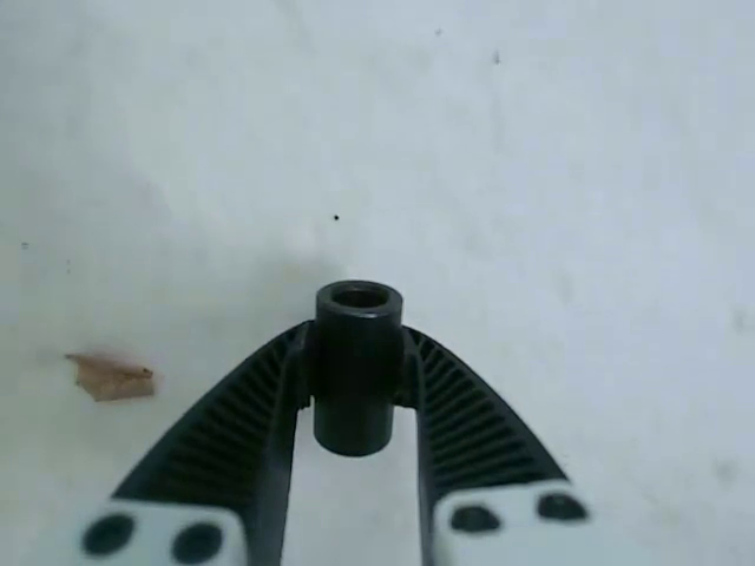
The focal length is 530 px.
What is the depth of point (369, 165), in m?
0.155
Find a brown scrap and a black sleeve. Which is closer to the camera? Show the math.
Brown scrap: pixel (113, 375), depth ~ 15.8 cm
Black sleeve: pixel (355, 317), depth ~ 11.7 cm
Depths: 11.7 < 15.8
Closer to the camera: black sleeve
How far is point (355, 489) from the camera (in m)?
0.169
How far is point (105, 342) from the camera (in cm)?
15.6
